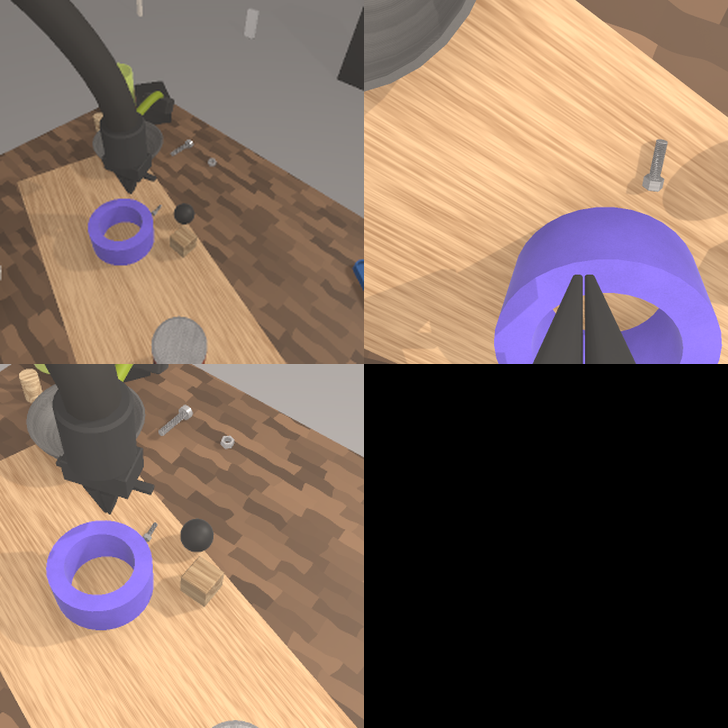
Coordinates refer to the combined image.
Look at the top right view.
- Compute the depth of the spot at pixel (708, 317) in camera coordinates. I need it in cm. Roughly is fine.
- 17 centimeters
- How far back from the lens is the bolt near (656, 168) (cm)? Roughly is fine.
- 18 centimeters
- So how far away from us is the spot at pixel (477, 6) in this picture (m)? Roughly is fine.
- 0.17 meters
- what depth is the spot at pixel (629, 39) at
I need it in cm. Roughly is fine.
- 17 centimeters
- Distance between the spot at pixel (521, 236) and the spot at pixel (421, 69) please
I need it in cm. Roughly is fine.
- 10 centimeters
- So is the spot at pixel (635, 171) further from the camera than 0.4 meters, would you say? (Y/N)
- N
